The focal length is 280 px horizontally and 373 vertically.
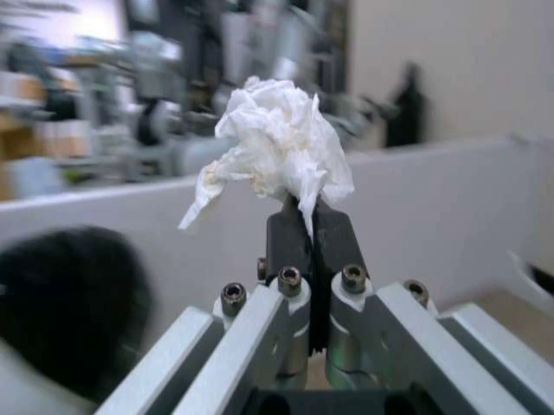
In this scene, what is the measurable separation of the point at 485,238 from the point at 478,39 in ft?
2.273

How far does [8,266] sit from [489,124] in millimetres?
1511

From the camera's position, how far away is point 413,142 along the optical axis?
147.8cm

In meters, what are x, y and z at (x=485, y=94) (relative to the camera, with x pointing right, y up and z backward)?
(0.874, 0.353, -1.178)

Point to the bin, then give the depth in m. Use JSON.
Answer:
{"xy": [70, 301], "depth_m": 0.377}

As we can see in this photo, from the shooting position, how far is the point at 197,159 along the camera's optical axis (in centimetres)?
107.8

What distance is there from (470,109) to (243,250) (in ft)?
3.938

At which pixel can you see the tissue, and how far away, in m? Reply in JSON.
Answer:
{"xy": [277, 143], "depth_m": 0.130}

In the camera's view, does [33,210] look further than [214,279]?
No

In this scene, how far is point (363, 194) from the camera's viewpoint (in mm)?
688

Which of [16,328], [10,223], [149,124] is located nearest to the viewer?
[16,328]

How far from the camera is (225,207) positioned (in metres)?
0.574

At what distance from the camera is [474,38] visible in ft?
3.925

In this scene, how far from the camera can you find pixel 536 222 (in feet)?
3.172

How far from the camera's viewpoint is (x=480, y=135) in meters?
1.218

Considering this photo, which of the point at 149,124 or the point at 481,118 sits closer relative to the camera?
the point at 481,118

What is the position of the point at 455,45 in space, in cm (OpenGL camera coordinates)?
(81.2, 55.2, -127.8)

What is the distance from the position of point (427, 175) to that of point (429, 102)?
880 mm

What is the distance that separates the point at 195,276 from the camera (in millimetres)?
585
